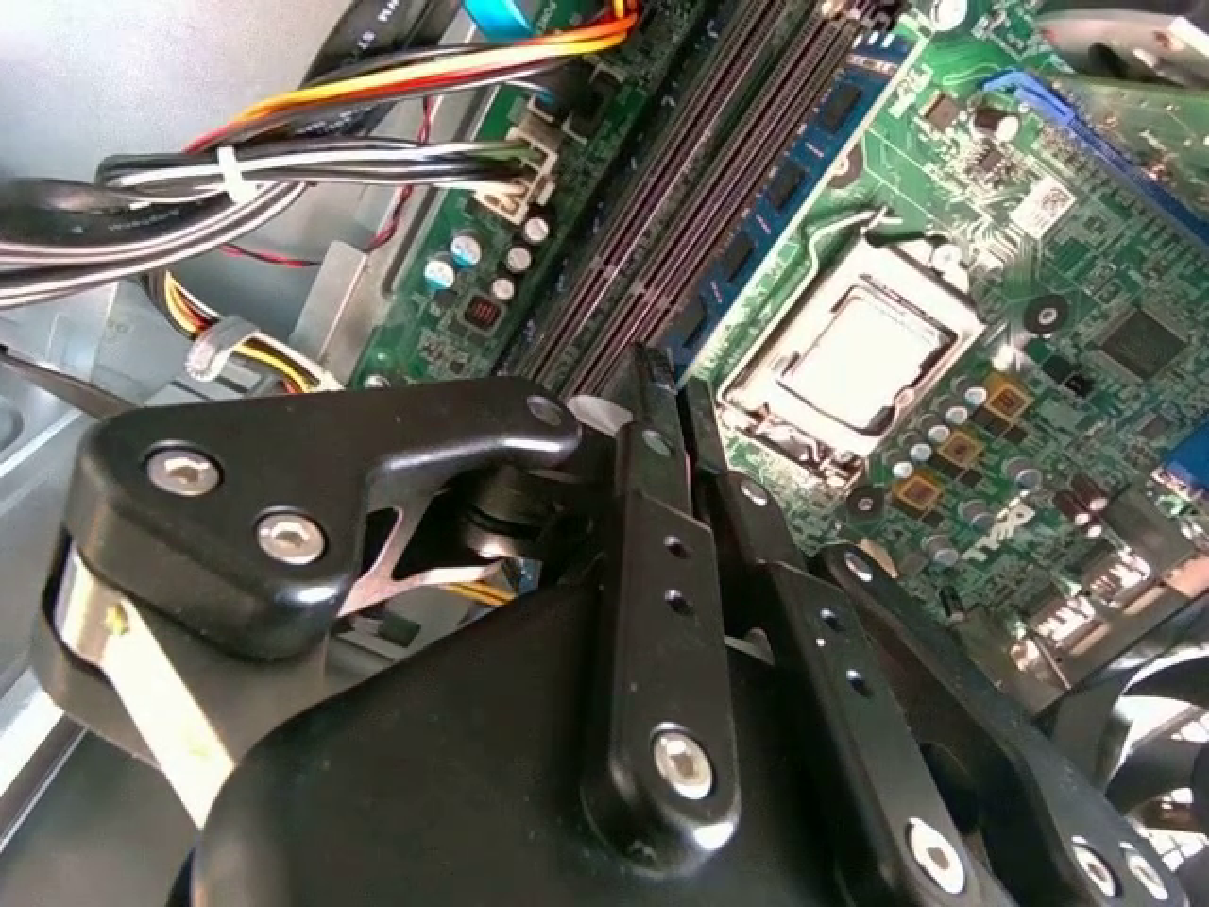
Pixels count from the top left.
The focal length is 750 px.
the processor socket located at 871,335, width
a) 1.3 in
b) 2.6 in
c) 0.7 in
b) 2.6 in
